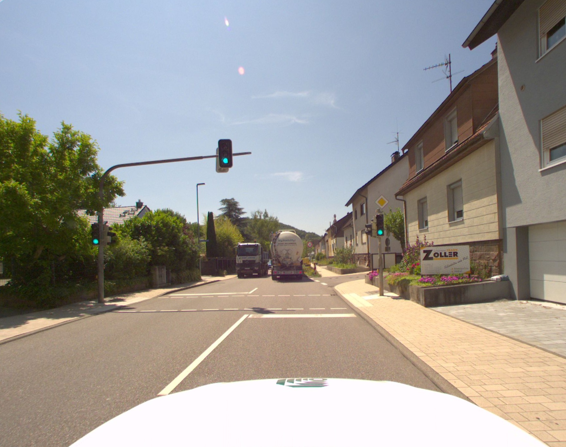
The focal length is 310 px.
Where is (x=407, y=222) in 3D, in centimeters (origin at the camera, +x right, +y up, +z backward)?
(709, 4, -1756)

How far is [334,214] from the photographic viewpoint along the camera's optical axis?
69.0 m

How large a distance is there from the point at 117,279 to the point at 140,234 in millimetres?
5205

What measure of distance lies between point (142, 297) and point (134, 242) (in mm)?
5040

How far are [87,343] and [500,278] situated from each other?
35.3 ft

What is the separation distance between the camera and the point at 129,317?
906cm

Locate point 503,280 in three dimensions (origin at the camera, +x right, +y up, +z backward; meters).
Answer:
(6.61, -1.69, -8.89)

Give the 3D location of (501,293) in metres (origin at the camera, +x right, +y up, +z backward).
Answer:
(6.53, -2.05, -8.85)

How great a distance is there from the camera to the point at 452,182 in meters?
12.5

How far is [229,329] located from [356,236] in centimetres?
2979

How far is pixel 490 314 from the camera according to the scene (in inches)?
276

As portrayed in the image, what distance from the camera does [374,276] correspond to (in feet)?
50.4

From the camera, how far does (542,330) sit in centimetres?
536

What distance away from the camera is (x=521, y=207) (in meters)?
8.57

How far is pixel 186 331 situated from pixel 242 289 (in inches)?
402

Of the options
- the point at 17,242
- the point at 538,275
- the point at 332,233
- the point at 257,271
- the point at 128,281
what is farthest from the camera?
the point at 332,233

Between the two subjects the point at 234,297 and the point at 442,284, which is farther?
the point at 234,297

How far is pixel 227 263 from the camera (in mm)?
36869

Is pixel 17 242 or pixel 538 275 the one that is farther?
pixel 17 242

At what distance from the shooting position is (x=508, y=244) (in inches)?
357

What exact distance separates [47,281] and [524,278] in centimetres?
1566

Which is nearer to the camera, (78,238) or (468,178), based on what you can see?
(468,178)

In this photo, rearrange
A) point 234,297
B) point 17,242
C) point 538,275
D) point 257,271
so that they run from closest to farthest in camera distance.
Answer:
point 538,275 < point 17,242 < point 234,297 < point 257,271
